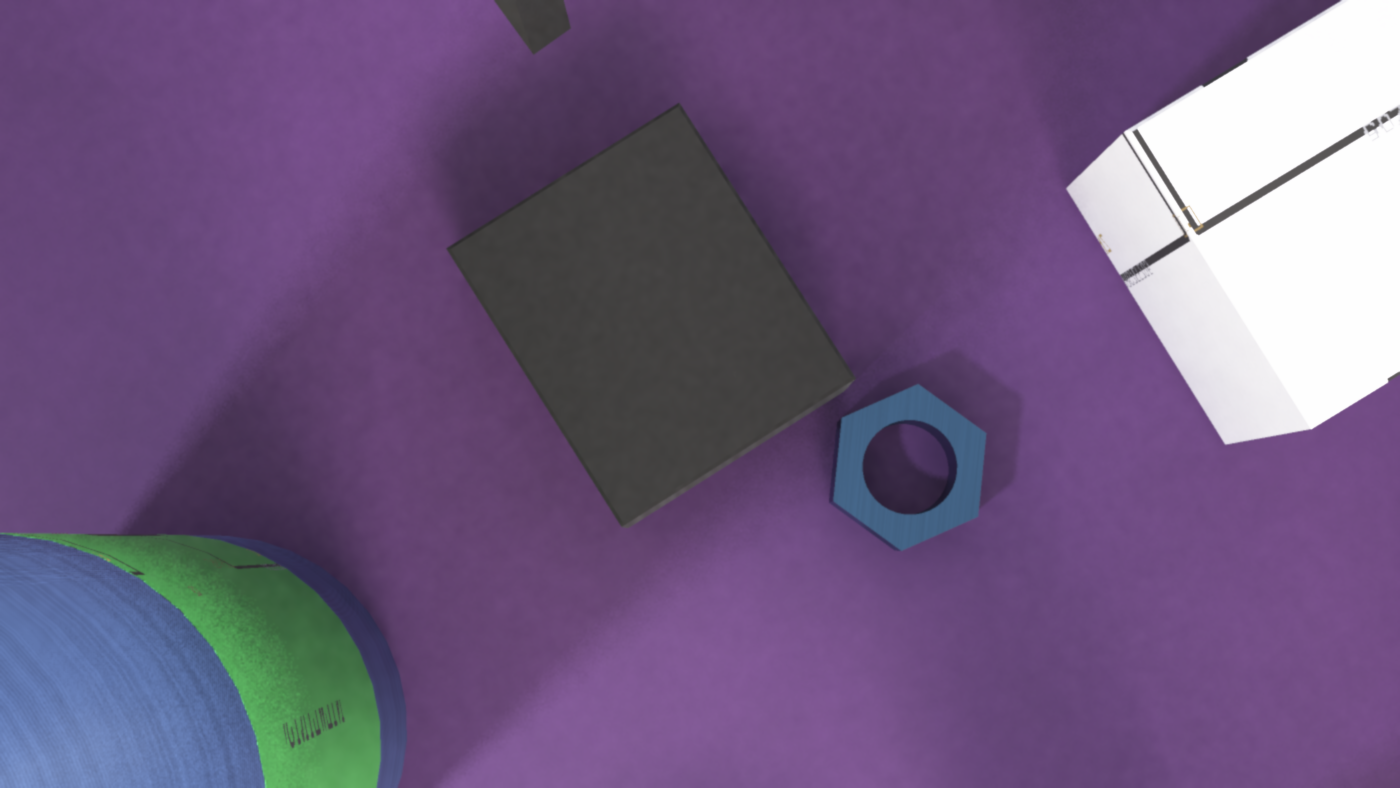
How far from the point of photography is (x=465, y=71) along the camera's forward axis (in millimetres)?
490

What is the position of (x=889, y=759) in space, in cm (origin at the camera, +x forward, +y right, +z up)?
(47.9, 4.3, -8.3)

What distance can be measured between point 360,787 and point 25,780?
7.16 inches

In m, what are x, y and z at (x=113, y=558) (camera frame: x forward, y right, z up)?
(0.333, -0.092, -0.026)

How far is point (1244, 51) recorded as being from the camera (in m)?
0.49

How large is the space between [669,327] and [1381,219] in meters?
0.14

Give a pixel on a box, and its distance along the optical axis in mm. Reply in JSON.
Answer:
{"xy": [651, 316], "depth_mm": 445}

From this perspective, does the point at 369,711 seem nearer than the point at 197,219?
Yes

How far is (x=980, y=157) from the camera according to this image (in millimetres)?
489

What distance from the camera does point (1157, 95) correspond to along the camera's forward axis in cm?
49.0

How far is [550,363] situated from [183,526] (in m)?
0.10

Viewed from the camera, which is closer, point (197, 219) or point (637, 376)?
point (637, 376)

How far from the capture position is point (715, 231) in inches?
17.57

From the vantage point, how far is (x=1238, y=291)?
1.366 feet

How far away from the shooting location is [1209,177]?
418 mm

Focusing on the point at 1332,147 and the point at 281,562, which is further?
the point at 281,562

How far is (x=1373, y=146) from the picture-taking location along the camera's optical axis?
0.42 metres

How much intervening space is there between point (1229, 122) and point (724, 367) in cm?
11.3
